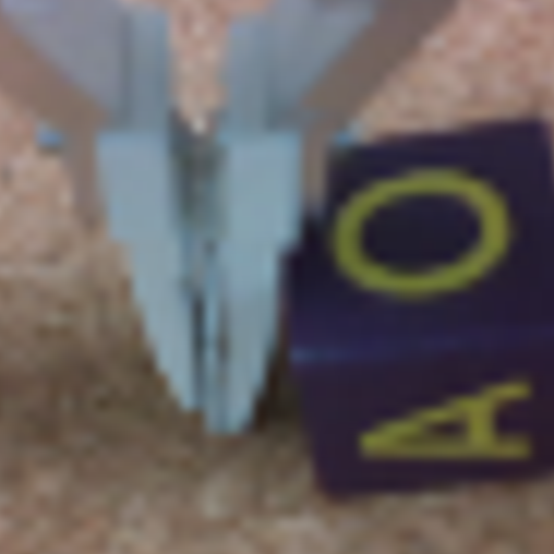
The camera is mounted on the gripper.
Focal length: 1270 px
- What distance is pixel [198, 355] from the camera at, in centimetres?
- 23.9cm from the camera.
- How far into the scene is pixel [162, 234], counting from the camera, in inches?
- About 8.2in from the camera.
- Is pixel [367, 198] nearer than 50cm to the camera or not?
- Yep.
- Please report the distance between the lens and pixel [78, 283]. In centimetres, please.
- Roughly 20.4cm from the viewpoint.
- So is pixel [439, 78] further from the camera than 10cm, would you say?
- Yep.
